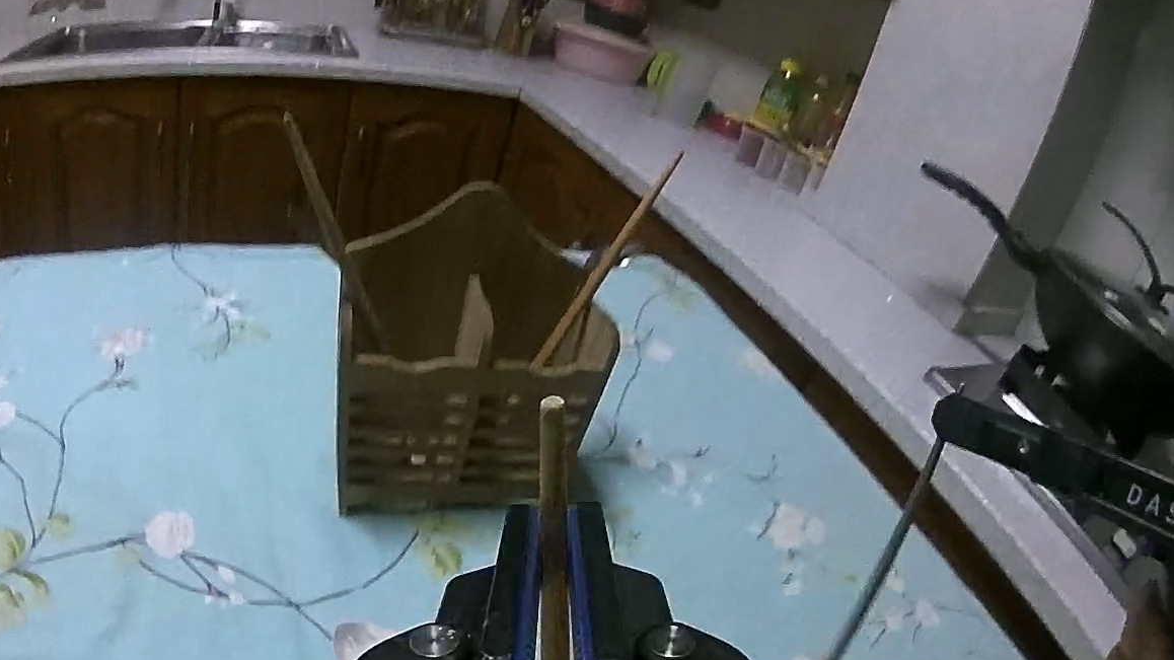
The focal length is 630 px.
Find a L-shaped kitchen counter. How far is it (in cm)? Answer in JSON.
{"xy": [740, 186], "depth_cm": 102.6}
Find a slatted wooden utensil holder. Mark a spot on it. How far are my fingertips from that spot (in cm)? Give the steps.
Where the fingertips would meet: at (545, 527), depth ≈ 13.1 cm
Slatted wooden utensil holder: at (466, 398), depth ≈ 32.7 cm
Forward = object depth - fingertip depth = 32.7 - 13.1 = 19.6 cm
Right of the fingertips ≈ -4.2 cm
Down from the fingertips ≈ -1.7 cm
Total distance = sqrt(forward^2 + right^2 + down^2) = sqrt(19.6^2 + (-4.2)^2 + (-1.7)^2) = 20.1 cm
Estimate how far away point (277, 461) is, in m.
0.371
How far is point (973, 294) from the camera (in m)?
0.740
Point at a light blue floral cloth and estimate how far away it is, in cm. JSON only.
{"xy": [101, 469], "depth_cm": 31.5}
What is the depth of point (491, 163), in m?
1.357
